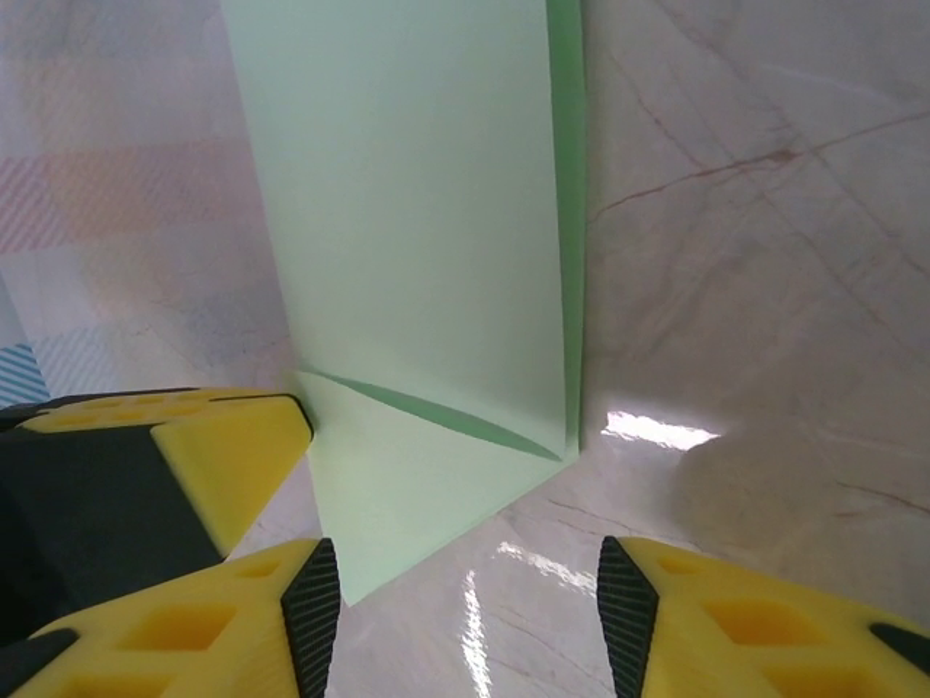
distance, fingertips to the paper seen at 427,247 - 6.1 cm
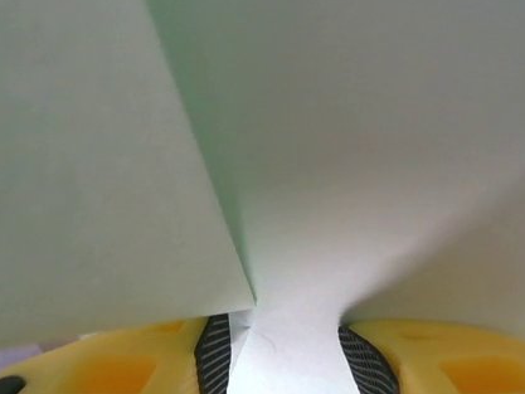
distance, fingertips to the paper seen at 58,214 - 4.7 cm
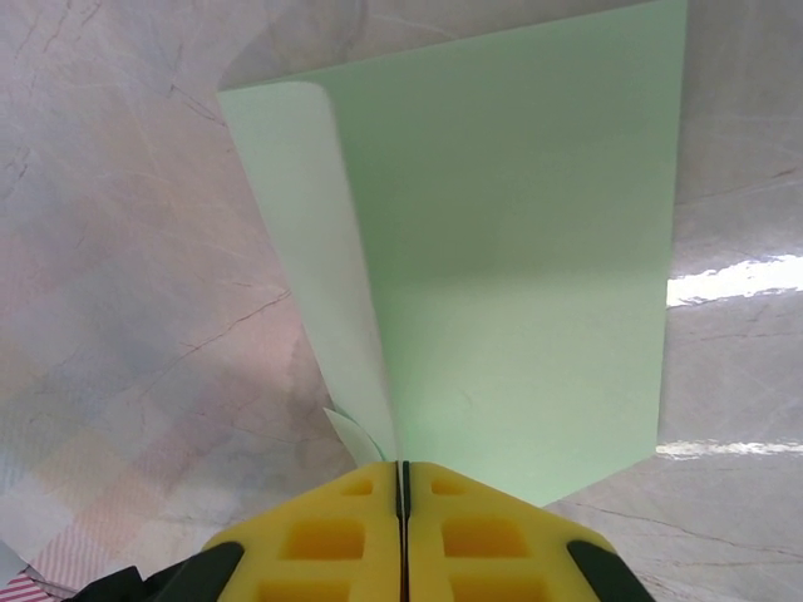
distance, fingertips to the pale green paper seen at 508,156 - 6.5 cm
